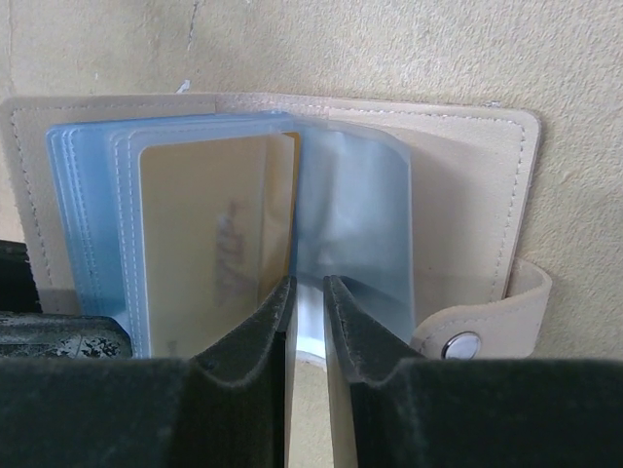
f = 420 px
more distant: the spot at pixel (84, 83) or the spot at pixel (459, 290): spot at pixel (84, 83)
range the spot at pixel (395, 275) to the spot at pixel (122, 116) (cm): 8.8
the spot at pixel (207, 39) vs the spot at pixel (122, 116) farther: spot at pixel (207, 39)
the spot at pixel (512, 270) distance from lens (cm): 12.3
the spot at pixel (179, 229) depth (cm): 10.6
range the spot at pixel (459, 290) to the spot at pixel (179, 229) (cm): 8.6
